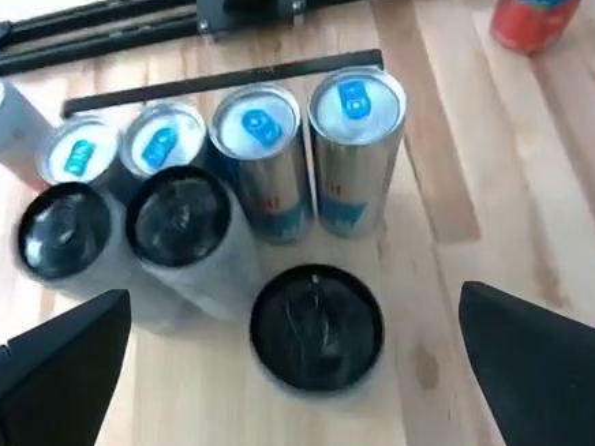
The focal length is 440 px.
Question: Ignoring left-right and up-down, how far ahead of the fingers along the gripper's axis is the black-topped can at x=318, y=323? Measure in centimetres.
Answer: Around 5.9 centimetres to go.

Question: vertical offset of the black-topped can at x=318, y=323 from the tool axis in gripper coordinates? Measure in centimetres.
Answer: Shift 4.0 centimetres down.

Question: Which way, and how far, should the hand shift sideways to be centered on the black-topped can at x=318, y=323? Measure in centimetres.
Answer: My estimate is 2.0 centimetres right.

